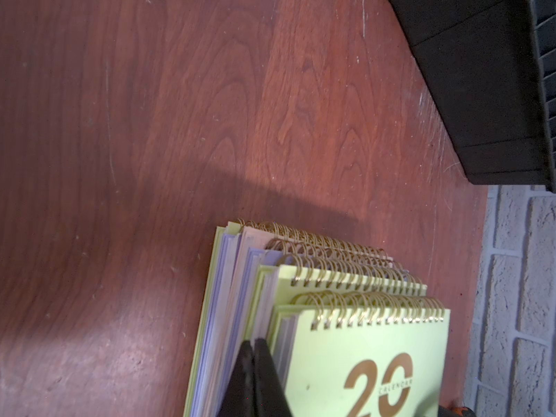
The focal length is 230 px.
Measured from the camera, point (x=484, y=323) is 531 mm away.
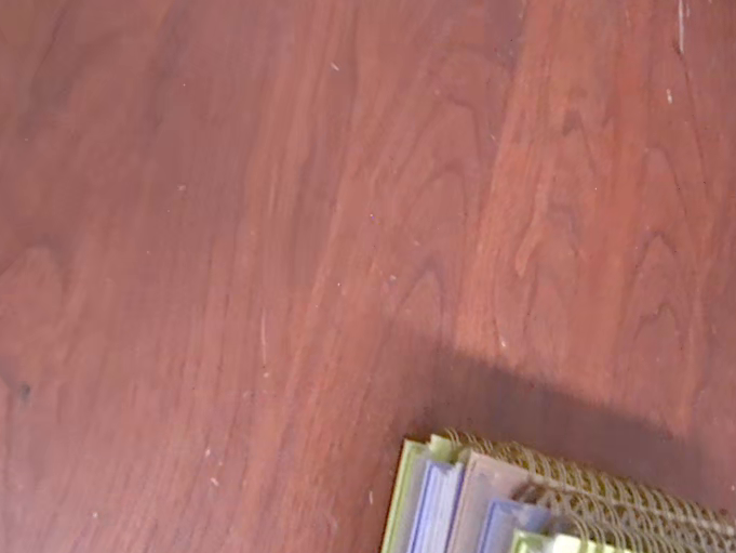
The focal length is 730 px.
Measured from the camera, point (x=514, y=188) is 299 mm away.
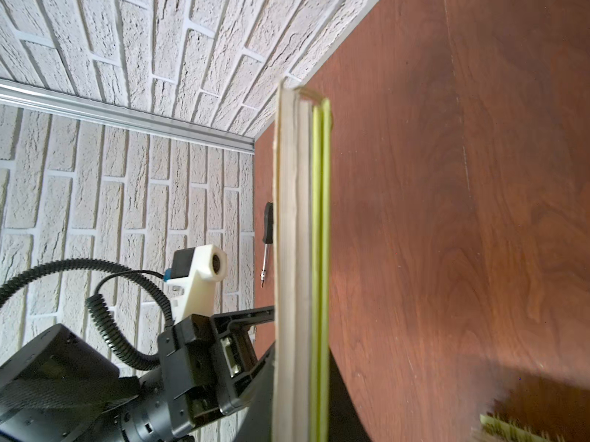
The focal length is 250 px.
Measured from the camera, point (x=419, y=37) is 255 mm away.
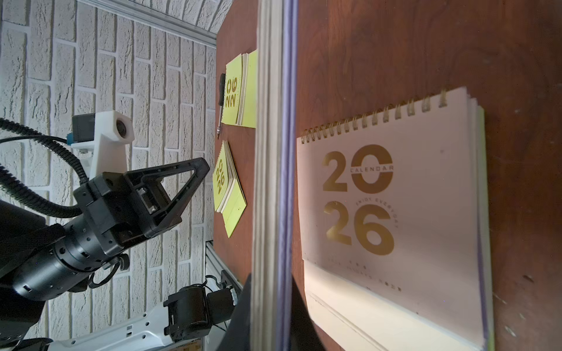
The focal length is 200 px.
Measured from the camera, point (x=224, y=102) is 564 mm away.
